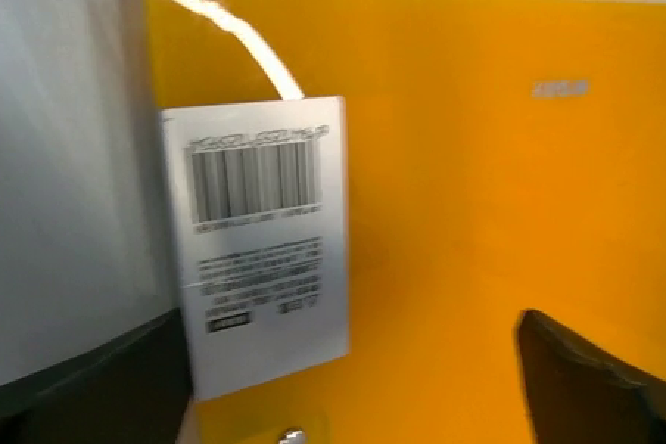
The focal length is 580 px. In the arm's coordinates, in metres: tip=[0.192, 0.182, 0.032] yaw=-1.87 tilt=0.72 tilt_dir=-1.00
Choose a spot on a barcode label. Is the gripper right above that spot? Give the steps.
Barcode label: at (239, 182)
Where the gripper would land: (341, 306)
Gap right in the image ≈ -0.026 m
Gap up in the image ≈ 0.038 m
Image right, in the arm's axes = (cos(yaw), sin(yaw)) = (cos(-1.87), sin(-1.87)) = (-0.295, -0.956)
Image up, in the arm's axes = (-sin(yaw), cos(yaw)) = (0.956, -0.295)
Move = gap right · image right + gap up · image up = -0.026 · (-0.295, -0.956) + 0.038 · (0.956, -0.295) = (0.044, 0.014) m
New position = tip + move = (0.192, 0.182) + (0.044, 0.014) = (0.236, 0.196) m
Length of the move = √(0.044² + 0.014²) = 0.046 m
Lined up (within 0.02 m)? 0.046 ≥ 0.02, so no
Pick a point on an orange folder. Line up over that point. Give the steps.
Orange folder: at (547, 148)
Where the gripper would land: (341, 306)
Gap right in the image ≈ 0.077 m
Gap up in the image ≈ 0.036 m
Image right, in the arm's axes = (cos(yaw), sin(yaw)) = (cos(-1.87), sin(-1.87)) = (-0.295, -0.956)
Image up, in the arm's axes = (-sin(yaw), cos(yaw)) = (0.956, -0.295)
Move = gap right · image right + gap up · image up = 0.077 · (-0.295, -0.956) + 0.036 · (0.956, -0.295) = (0.012, -0.084) m
New position = tip + move = (0.192, 0.182) + (0.012, -0.084) = (0.204, 0.098) m
Length of the move = √(0.012² + (-0.084)²) = 0.085 m
Lined up already (within 0.02 m)? 0.085 ≥ 0.02, so no
